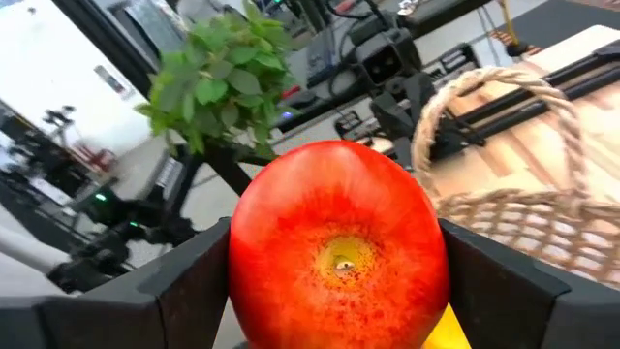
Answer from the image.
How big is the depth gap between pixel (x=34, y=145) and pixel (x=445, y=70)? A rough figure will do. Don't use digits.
four hundred eight centimetres
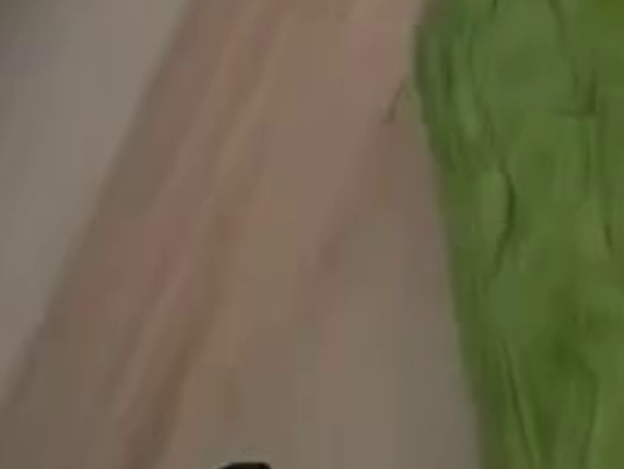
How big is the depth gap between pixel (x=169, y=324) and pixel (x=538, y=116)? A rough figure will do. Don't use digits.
three centimetres
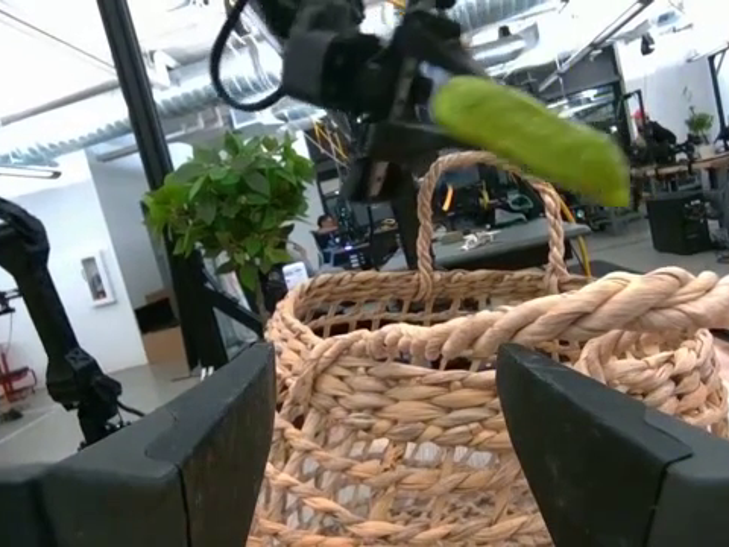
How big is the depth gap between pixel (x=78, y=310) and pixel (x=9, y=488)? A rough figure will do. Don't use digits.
five hundred seventeen centimetres
